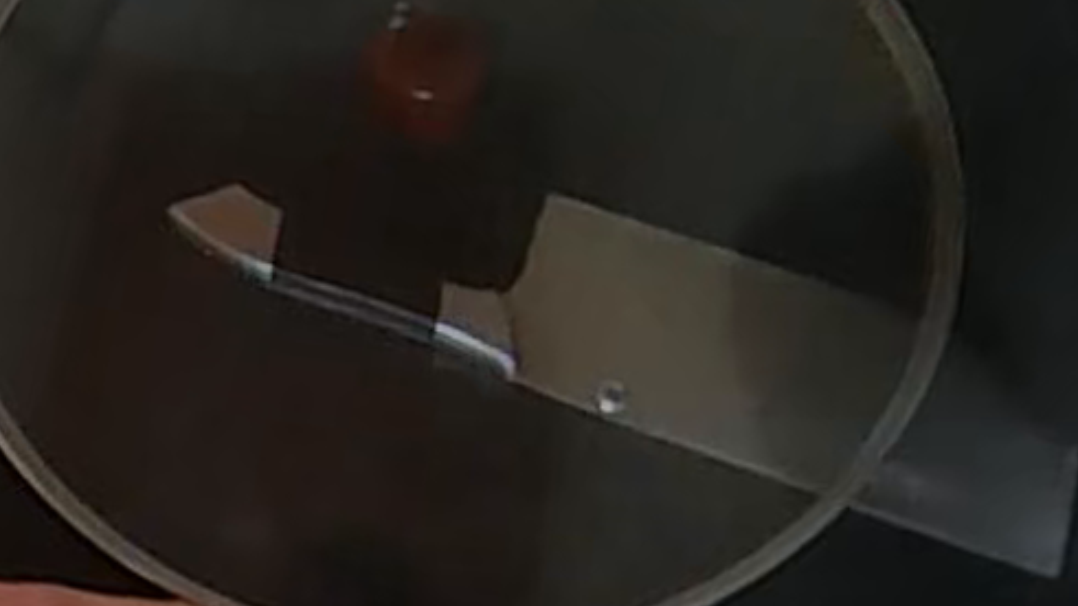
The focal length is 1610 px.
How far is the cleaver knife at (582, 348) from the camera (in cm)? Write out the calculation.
Opposite edges: (181, 201), (1070, 521)
Real size across the view ≈ 29.7 cm
Apparent size = sqrt((1070 - 181)^2 + (521 - 201)^2) = 945 px
Depth = focal length * real size / apparent size = 1610 * 29.7 / 945 = 50.6 cm
